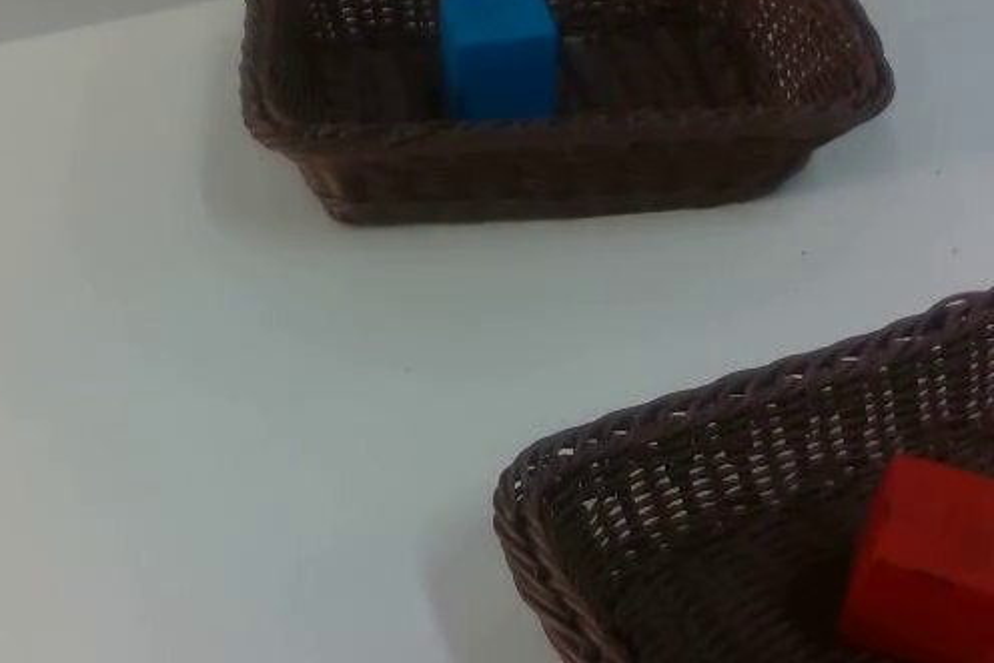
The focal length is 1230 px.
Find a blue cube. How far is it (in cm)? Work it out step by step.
Location: (498, 27)
Endpoints: (444, 53), (558, 47)
Span in pixels = sqrt((558 - 444)^2 + (53 - 47)^2) = 114 px
Physical span: about 5.4 cm
Depth = focal length * physical span / span in pixels = 1230 * 5.4 / 114 = 58.3 cm
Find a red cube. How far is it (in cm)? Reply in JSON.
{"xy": [920, 597], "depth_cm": 40.0}
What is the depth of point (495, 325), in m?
0.559
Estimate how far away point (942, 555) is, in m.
0.396
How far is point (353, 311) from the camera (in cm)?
56.9
